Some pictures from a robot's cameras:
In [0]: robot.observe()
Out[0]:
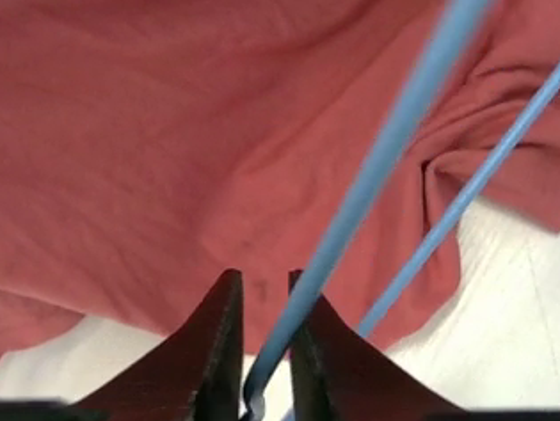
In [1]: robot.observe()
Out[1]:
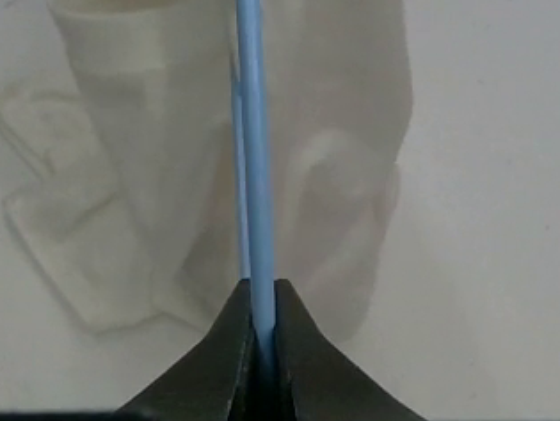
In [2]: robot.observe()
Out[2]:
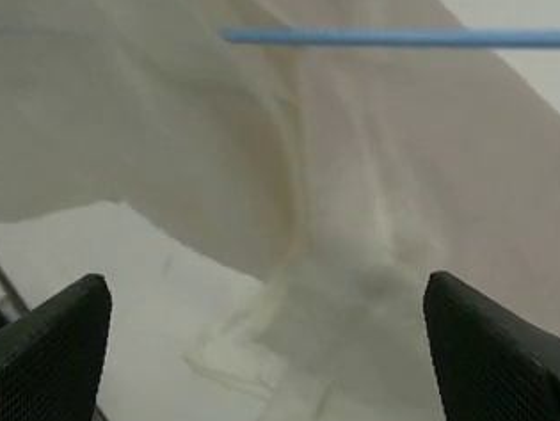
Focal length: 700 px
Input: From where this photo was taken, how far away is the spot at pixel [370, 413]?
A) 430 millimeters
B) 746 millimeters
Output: A) 430 millimeters
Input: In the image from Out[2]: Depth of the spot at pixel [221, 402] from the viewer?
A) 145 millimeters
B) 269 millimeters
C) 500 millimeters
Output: C) 500 millimeters
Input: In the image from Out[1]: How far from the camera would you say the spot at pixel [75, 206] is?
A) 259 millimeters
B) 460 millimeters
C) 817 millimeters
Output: B) 460 millimeters
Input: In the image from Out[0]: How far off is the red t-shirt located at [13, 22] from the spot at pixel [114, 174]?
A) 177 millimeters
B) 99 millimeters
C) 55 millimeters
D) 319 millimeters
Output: B) 99 millimeters
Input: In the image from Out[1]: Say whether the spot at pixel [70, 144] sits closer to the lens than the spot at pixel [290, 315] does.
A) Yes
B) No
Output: B) No
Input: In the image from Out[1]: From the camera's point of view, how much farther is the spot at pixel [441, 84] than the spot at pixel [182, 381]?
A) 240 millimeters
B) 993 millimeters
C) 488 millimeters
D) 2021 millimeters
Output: C) 488 millimeters
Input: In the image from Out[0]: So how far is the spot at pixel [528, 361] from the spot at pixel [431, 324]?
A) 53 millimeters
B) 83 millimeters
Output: A) 53 millimeters
